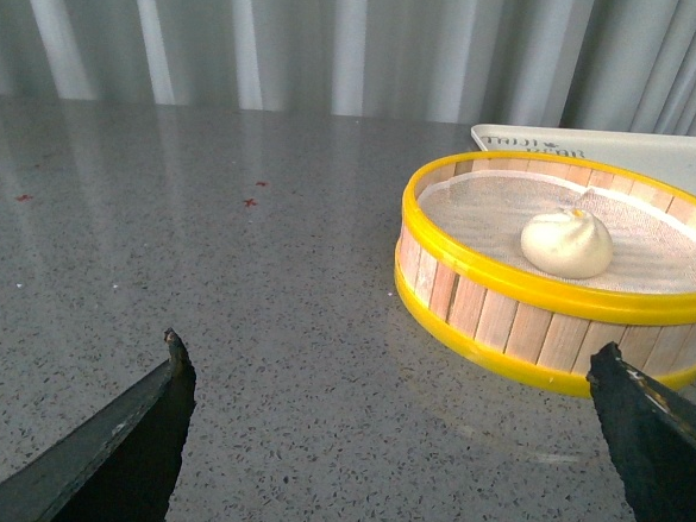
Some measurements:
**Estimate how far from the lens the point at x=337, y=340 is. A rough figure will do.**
29 centimetres

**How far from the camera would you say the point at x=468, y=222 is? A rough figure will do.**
38 centimetres

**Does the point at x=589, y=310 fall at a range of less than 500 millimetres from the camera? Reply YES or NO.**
YES

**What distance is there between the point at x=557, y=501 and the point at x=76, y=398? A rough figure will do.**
24 centimetres

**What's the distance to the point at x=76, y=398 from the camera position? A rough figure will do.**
24 centimetres

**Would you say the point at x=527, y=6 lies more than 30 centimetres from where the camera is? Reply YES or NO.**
YES

